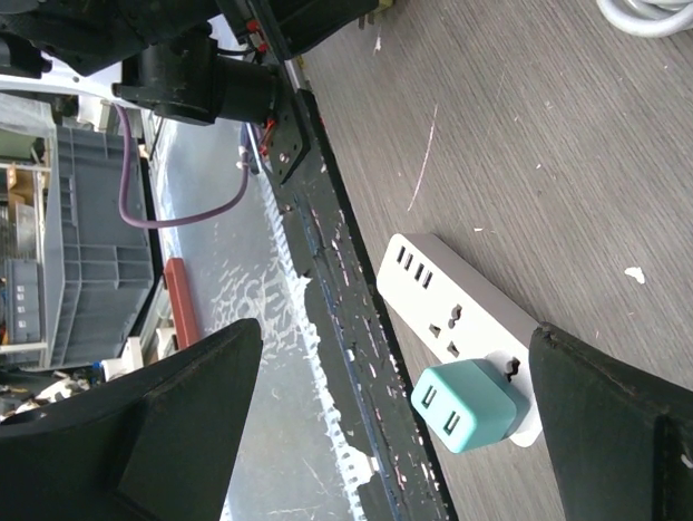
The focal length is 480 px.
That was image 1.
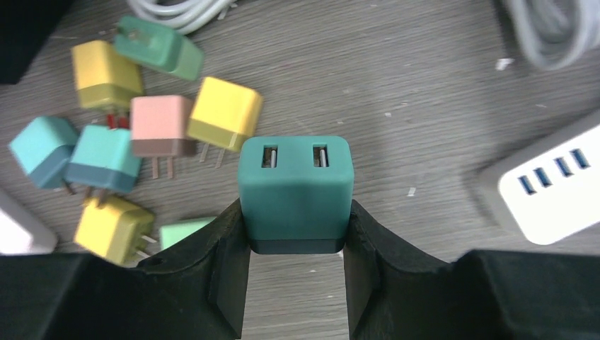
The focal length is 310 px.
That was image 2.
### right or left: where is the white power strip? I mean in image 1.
right

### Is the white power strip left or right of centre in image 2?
right

